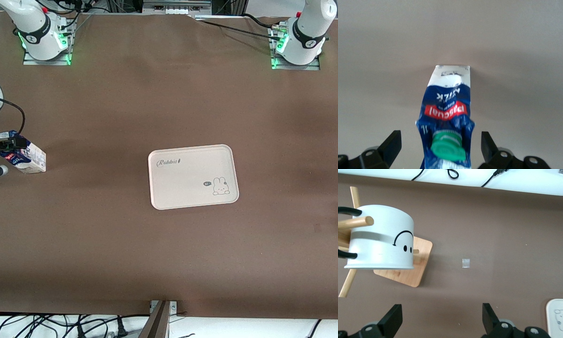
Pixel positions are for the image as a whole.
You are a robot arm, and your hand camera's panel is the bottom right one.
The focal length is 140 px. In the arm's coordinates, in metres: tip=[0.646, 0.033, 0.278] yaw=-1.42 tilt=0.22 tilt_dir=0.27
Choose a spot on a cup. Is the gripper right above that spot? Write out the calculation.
Cup: at (380, 239)
Going straight down, the gripper lands at: (450, 285)
Error right in the image ≈ -0.080 m
Error up in the image ≈ 0.084 m
Image right, in the arm's axes = (cos(yaw), sin(yaw)) = (cos(-1.42), sin(-1.42)) = (0.150, -0.989)
Image up, in the arm's axes = (-sin(yaw), cos(yaw)) = (0.989, 0.150)
Move = error right × image right + error up × image up = -0.080 × (0.150, -0.989) + 0.084 × (0.989, 0.150) = (0.071, 0.092) m
Goal = tip + move = (0.646, 0.033) + (0.071, 0.092) = (0.717, 0.125) m
Distance to move = √(0.071² + 0.092²) = 0.116 m
Lined up (within 0.02 m)? 0.116 ≥ 0.02, so no
